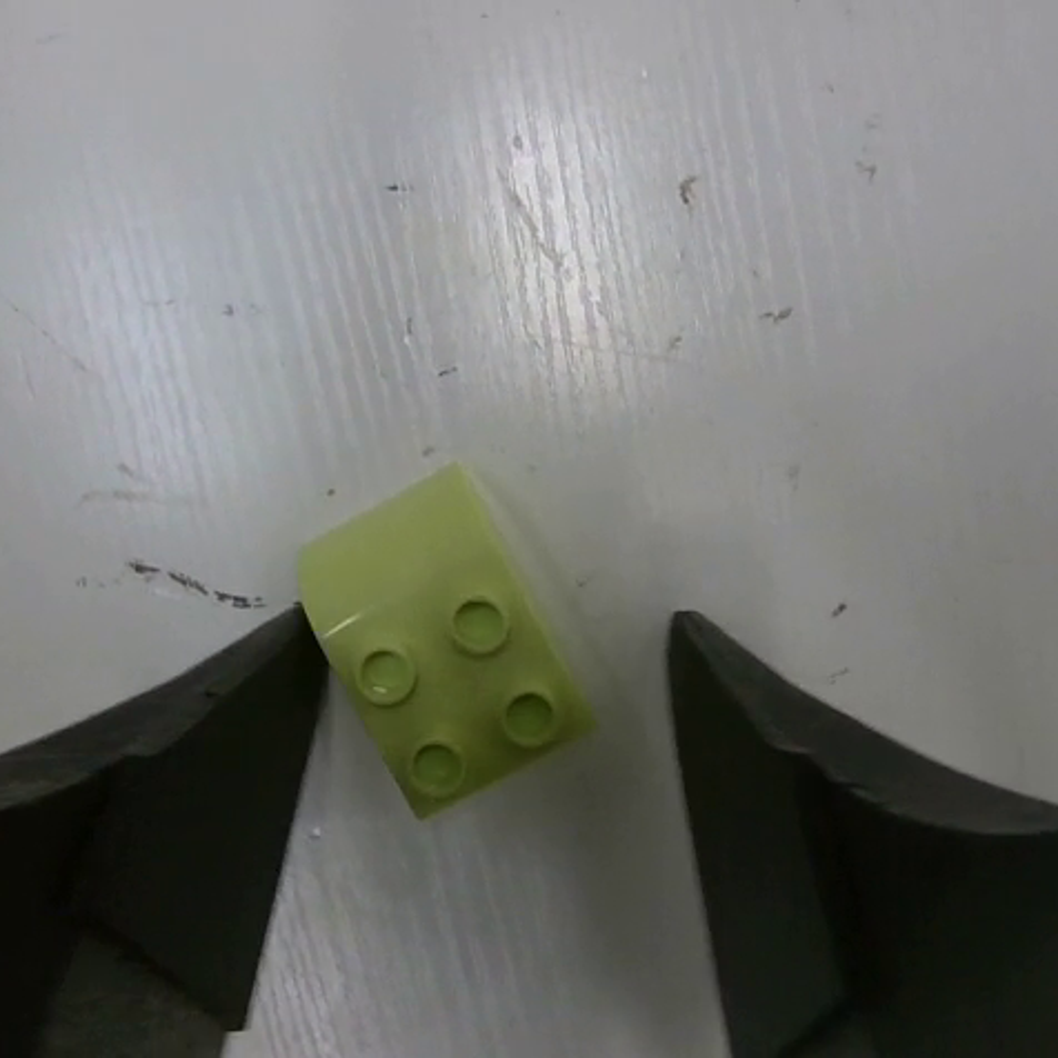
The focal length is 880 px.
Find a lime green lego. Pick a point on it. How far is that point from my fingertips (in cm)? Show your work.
Where the fingertips would meet: pixel (492, 630), depth ≈ 14.9 cm
Lime green lego: pixel (430, 630), depth ≈ 12.4 cm
Ahead = object depth - fingertip depth = 12.4 - 14.9 = -2.5 cm
Right of the fingertips ≈ -0.8 cm
Down from the fingertips ≈ -0.3 cm
Straight-line distance = √(ahead² + right² + down²) = √((-2.5)² + (-0.8)² + (-0.3)²) = 2.6 cm
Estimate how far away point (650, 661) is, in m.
0.149
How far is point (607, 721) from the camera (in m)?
0.149
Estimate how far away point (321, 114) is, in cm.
14.5
